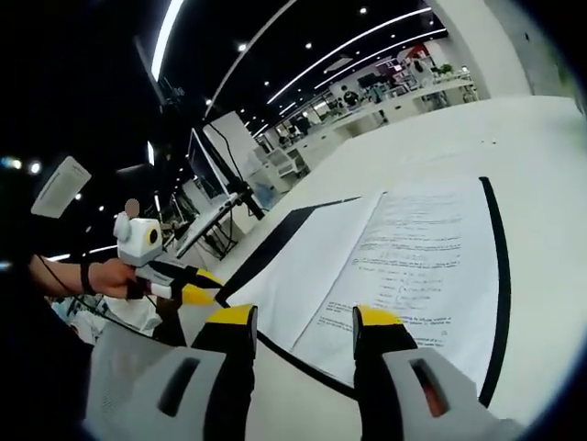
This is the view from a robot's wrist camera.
What's the range from the camera to the surface at column 455, row 143?
About 32.2 cm.

The surface at column 455, row 143 from the surface at column 220, row 319, distance?
About 52.9 cm.

Estimate the distance between the camera and the surface at column 220, row 319.
I'd estimate 8.2 cm.

Give the depth of the surface at column 260, row 228 relative to the camera.
The surface at column 260, row 228 sits about 60.4 cm away.

How far away from the viewer does the surface at column 428, row 366 sit?
I'd estimate 4.4 cm.

Checking: how far is the surface at column 428, row 366 from the surface at column 401, row 286?
Straight line: 13.4 cm.

Could you figure out which of the surface at column 401, row 286 and the surface at column 336, row 182 is farther away?
I'd go with the surface at column 336, row 182.

Need depth of the surface at column 382, row 295 from the camera.
Approximately 17.2 cm.

